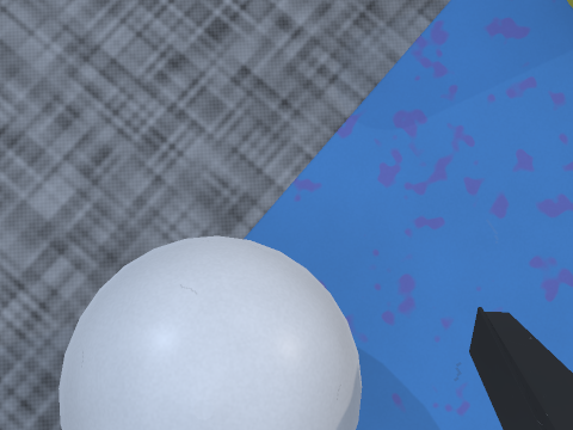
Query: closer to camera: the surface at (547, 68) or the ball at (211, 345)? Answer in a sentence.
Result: Between the surface at (547, 68) and the ball at (211, 345), the lens is nearest to the ball at (211, 345).
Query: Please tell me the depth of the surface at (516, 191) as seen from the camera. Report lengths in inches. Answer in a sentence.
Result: Relative to the camera, the surface at (516, 191) sits at a depth of 7.2 in.
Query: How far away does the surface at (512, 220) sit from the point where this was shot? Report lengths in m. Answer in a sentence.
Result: The surface at (512, 220) lies at roughly 0.182 m from the camera.
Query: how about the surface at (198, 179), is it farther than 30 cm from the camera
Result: Nope
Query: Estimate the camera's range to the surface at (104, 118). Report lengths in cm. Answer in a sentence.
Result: The z-distance from the camera to the surface at (104, 118) is 17.7 cm.
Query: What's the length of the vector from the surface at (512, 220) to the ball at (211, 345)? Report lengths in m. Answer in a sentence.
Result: The vector from the surface at (512, 220) to the ball at (211, 345) has a length of 0.112 m.
